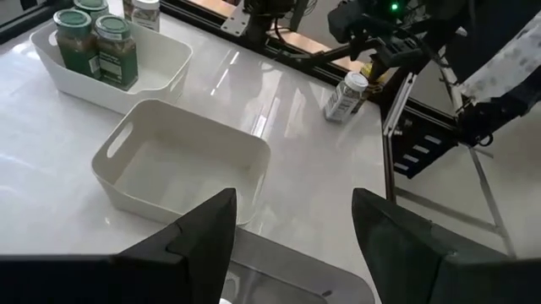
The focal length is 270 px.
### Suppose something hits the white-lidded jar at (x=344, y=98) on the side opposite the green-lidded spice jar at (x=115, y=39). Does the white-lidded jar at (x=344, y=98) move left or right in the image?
left

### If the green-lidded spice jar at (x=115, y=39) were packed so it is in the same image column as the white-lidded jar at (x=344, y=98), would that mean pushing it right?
yes

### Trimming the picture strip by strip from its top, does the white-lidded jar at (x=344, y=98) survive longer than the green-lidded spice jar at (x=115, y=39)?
yes

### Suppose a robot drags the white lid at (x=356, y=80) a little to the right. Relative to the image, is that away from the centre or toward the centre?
away from the centre

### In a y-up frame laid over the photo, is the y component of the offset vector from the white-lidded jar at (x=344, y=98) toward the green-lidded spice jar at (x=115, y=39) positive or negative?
positive

